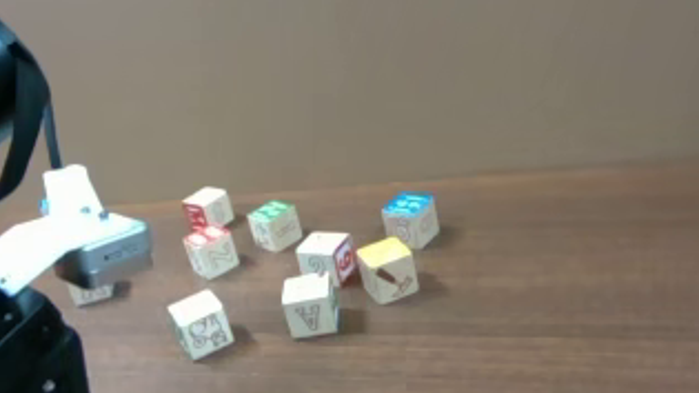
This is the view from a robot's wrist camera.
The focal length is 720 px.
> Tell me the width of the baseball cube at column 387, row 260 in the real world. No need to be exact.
0.04 m.
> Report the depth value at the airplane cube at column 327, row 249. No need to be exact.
0.50 m.
